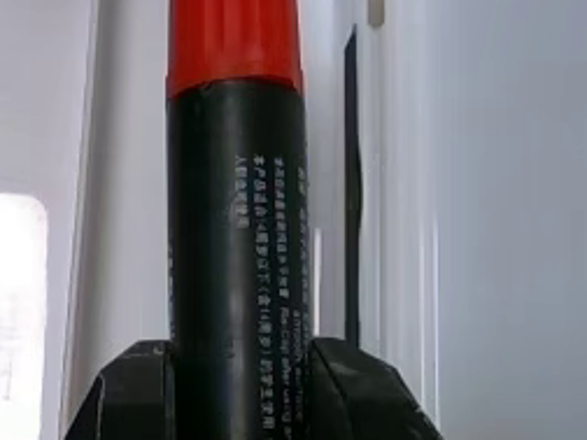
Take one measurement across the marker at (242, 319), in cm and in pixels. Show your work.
Physical size ≈ 1.7 cm
Opposite edges: (173, 322), (311, 318)
Size in the image = sqrt((311 - 173)^2 + (322 - 318)^2) = 138 px
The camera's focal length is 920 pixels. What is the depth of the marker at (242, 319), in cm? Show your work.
Distance from the camera = focal length * physical size / size in the image = 920 * 1.7 / 138 = 11.3 cm
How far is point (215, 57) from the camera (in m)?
0.11
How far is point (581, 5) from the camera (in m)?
0.13
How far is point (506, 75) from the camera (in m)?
0.14
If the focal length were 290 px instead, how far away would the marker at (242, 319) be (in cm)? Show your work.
Distance from the camera = focal length * physical size / size in the image = 290 * 1.7 / 138 = 3.6 cm
